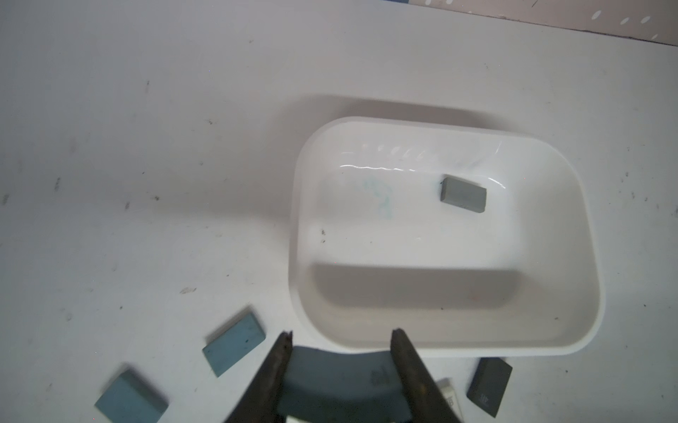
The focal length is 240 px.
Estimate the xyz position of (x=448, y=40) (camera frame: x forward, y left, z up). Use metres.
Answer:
(0.301, -0.140, 0.197)

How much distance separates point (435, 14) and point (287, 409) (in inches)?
15.83

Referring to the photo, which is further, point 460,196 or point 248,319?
point 460,196

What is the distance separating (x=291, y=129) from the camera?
25.1 centimetres

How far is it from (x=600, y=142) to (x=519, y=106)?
11.2cm

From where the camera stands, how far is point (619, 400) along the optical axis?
0.231 metres

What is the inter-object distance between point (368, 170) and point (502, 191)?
15.1 centimetres

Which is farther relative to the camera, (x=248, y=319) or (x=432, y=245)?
(x=432, y=245)

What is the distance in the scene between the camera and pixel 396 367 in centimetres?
8.0

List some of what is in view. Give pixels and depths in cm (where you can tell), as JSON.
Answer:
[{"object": "slate-blue eraser", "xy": [338, 381]}, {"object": "grey eraser", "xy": [462, 193], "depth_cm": 24.6}]

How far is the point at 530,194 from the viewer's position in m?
0.245

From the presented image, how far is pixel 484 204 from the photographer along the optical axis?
24.9 cm

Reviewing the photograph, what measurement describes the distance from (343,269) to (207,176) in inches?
6.13

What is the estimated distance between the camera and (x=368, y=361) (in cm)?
8.7

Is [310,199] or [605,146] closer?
[310,199]

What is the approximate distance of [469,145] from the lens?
21.2cm

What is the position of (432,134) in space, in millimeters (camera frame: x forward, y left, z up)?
(200, -80, 57)

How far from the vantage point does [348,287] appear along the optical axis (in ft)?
0.723
